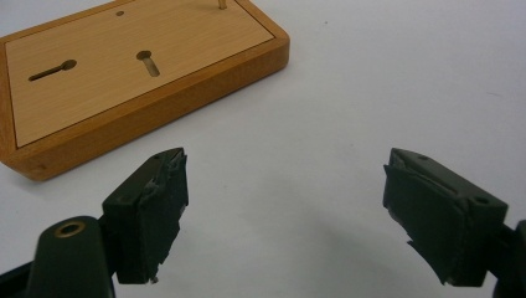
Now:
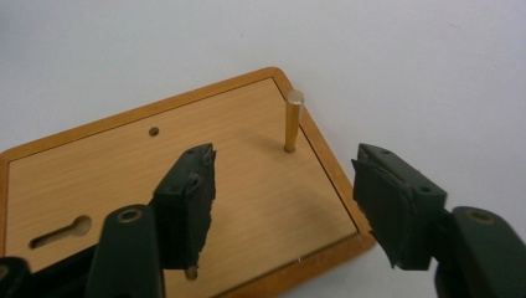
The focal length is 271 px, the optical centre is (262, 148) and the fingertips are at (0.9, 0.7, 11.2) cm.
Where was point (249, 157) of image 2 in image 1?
[192, 15]
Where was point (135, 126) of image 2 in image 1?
[105, 12]
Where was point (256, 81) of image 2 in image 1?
out of view
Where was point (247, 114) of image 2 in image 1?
out of view
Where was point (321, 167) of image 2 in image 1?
[246, 12]
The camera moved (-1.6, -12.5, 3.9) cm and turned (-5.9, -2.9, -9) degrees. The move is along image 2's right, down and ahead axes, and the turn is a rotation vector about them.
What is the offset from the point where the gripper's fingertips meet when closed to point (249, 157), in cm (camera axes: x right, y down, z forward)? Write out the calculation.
In image 1: (192, 15)
Lens distortion: small
Corrected for the turn = (192, 15) rotated by (5.9, 2.9, 9) degrees = (228, -29)
Parallax in y = -29 - 157 = -186 px
Pixels from centre = -29 - 148 = -177 px
Depth = (focal length · move down - pixels from centre · move ahead) / parallax = (271 · (-12.5) - (-177) · 3.9) / (-186) = (-3387.5 - (-690.3)) / (-186) = -2697.2 / (-186) = 14.5 cm
Right of the camera = (x - centre x) · depth / focal length = (249 - 262) · 14.5 / 271 = -0.7 cm
Down from the camera = (y - centre y) · depth / focal length = (157 - 148) · 14.5 / 271 = 0.5 cm
From the fingertips = (right, down, depth) - fingertips = (-0.7, 0.5, 14.5) - (0.9, 0.7, 11.2) = (-1.6, -0.2, 3.3) cm
Would closing now pinch that exact spot? no
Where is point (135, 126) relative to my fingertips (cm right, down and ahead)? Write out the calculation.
In image 1: (105, 12)
Lens distortion: small
Corrected for the turn = (105, 12) rotated by (5.9, 2.9, 9) degrees = (139, -44)
Parallax in y = -44 - 126 = -170 px
Pixels from centre = -44 - 148 = -192 px
Depth = (focal length · move down - pixels from centre · move ahead) / parallax = (271 · (-12.5) - (-192) · 3.9) / (-170) = (-3387.5 - (-748.8)) / (-170) = -2638.7 / (-170) = 15.5 cm
Right of the camera = (x - centre x) · depth / focal length = (135 - 262) · 15.5 / 271 = -7.3 cm
Down from the camera = (y - centre y) · depth / focal length = (126 - 148) · 15.5 / 271 = -1.3 cm
From the fingertips = (right, down, depth) - fingertips = (-7.3, -1.3, 15.5) - (0.9, 0.7, 11.2) = (-8.2, -2.0, 4.3) cm
Would closing now pinch that exact spot? no
